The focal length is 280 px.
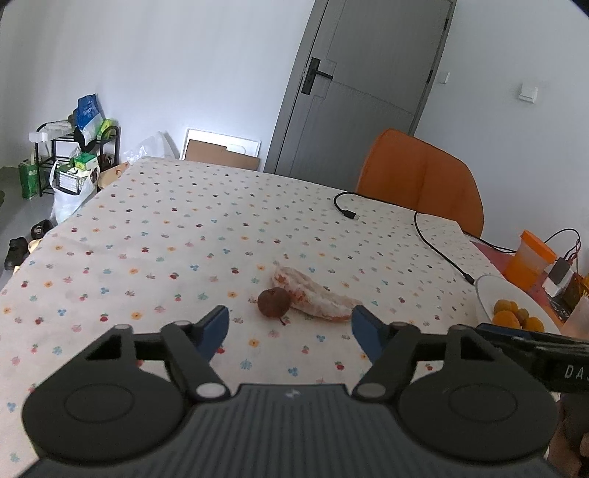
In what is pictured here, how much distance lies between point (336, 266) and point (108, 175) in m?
1.599

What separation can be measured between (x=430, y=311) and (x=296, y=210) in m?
0.227

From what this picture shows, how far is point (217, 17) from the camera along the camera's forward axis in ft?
3.649

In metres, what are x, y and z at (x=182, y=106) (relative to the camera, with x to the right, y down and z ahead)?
(-0.660, -0.835, 1.390)

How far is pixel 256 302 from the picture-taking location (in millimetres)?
223

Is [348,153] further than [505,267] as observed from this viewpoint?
Yes

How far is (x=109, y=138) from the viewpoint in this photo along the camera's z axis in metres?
1.308

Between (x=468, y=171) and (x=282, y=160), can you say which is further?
(x=282, y=160)

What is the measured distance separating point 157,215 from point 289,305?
0.187 metres

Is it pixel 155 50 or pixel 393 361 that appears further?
pixel 155 50

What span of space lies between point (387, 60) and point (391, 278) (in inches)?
64.41

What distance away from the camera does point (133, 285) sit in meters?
0.193

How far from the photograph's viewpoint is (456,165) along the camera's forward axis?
0.749 metres

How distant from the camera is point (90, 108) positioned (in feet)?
3.711

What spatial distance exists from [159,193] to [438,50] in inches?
75.70

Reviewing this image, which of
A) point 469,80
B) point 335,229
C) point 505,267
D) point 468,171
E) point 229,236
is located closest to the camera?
point 229,236

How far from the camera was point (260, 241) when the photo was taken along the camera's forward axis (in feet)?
0.979

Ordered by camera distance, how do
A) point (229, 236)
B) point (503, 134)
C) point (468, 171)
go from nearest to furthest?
point (229, 236)
point (468, 171)
point (503, 134)

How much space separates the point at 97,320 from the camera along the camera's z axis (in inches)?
6.06

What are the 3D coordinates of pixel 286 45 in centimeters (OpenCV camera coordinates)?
(-3.6, -115.0, 126.9)

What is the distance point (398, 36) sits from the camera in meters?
1.241

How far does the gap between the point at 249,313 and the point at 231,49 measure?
5.251 ft

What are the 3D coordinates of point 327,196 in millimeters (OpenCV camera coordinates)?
(61, -86, 477)
